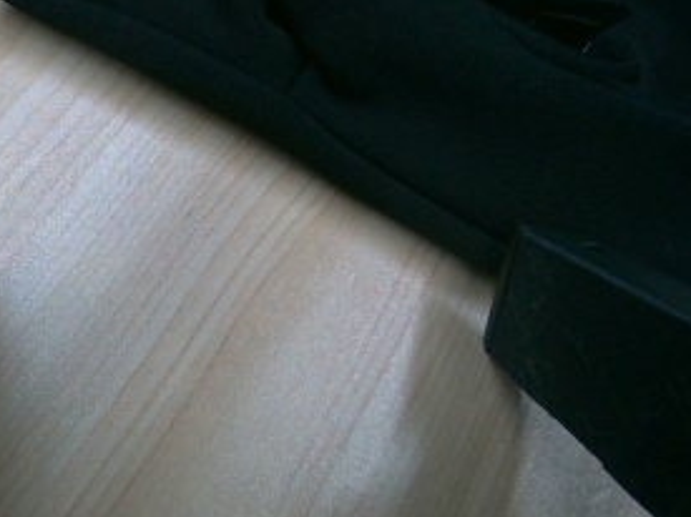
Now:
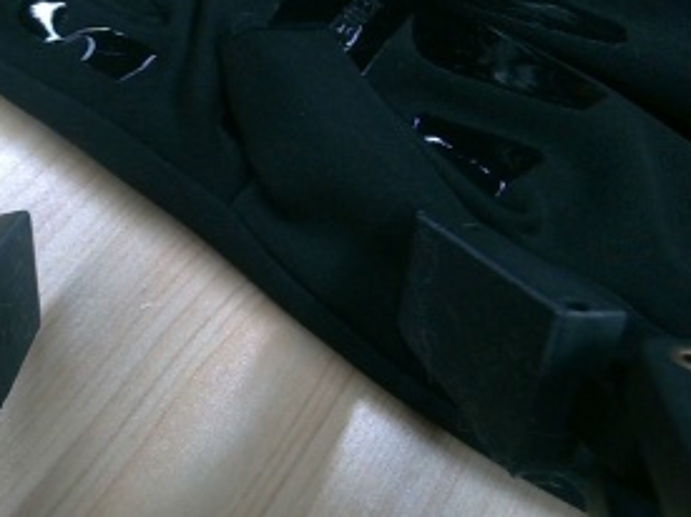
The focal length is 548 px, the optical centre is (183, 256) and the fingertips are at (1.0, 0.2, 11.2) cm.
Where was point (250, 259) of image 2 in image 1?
[316, 148]
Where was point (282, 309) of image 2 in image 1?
[356, 199]
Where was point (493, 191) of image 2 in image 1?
[580, 47]
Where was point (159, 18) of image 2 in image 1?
out of view
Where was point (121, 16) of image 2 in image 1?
out of view
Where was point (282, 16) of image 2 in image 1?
out of view
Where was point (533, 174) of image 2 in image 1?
[623, 25]
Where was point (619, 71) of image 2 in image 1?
out of view
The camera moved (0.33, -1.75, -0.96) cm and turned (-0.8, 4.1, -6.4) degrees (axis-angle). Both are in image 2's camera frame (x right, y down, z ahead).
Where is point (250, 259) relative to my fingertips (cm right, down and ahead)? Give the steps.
Same point in image 1: (316, 148)
Lens distortion: small
With the camera's turn undone = (316, 148) rotated by (0.8, -4.1, 6.4) degrees = (287, 155)
Disparity in y = 155 - 259 = -104 px
Pixels from centre = 155 - 256 = -101 px
Depth = (focal length · move down - pixels from centre · move ahead) / disparity = (548 · (-1.75) - (-101) · (-0.96)) / (-104) = (-959 - 96.96) / (-104) = -1055.96 / (-104) = 10.2 cm
Right of the camera = (x - centre x) · depth / focal length = (250 - 183) · 10.2 / 548 = 1.2 cm
Down from the camera = (y - centre y) · depth / focal length = (259 - 256) · 10.2 / 548 = 0.1 cm
Offset = (right, down, depth) - fingertips = (1.2, 0.1, 10.2) - (1.0, 0.2, 11.2) = (0.2, -0.1, -1.0) cm
Between the fingers? yes
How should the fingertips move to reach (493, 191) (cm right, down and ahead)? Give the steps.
Same point in image 1: (580, 47)
Lens distortion: small
With the camera's turn undone = (580, 47) rotated by (0.8, -4.1, 6.4) degrees = (545, 90)
Disparity in y = 90 - 191 = -101 px
Pixels from centre = 90 - 256 = -166 px
Depth = (focal length · move down - pixels from centre · move ahead) / disparity = (548 · (-1.75) - (-166) · (-0.96)) / (-101) = (-959 - 159.36) / (-101) = -1118.36 / (-101) = 11.1 cm
Right of the camera = (x - centre x) · depth / focal length = (493 - 183) · 11.1 / 548 = 6.3 cm
Down from the camera = (y - centre y) · depth / focal length = (191 - 256) · 11.1 / 548 = -1.3 cm
Offset = (right, down, depth) - fingertips = (6.3, -1.3, 11.1) - (1.0, 0.2, 11.2) = (5.3, -1.5, -0.1) cm
Between the fingers? no
